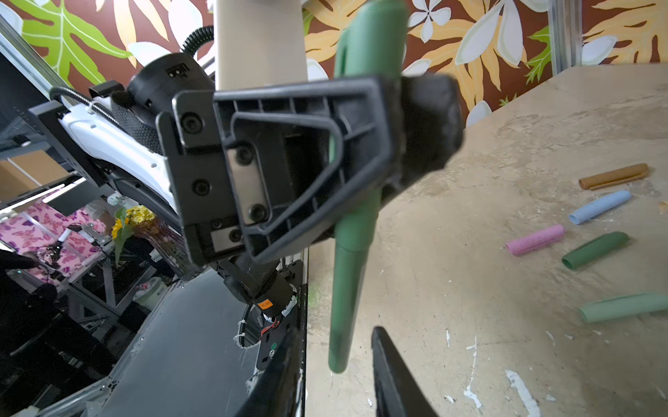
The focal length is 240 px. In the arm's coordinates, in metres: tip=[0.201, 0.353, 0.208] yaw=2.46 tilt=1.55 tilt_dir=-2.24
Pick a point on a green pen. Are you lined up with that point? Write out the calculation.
Green pen: at (352, 270)
Spot straight below the gripper: (332, 343)
Offset right in the image ≈ 0.023 m
Offset up in the image ≈ 0.000 m
Image right, in the arm's axes = (cos(yaw), sin(yaw)) = (cos(2.46), sin(2.46)) = (-0.777, 0.630)
Image up, in the arm's axes = (-sin(yaw), cos(yaw)) = (-0.630, -0.777)
Move = offset right × image right + offset up × image up = 0.023 × (-0.777, 0.630) + 0.000 × (-0.630, -0.777) = (-0.018, 0.014) m
New position = tip + move = (0.201, 0.353) + (-0.018, 0.014) = (0.183, 0.367) m
Distance to move = √((-0.018)² + 0.014²) = 0.023 m
Lined up (within 0.02 m)? 0.023 ≥ 0.02, so no
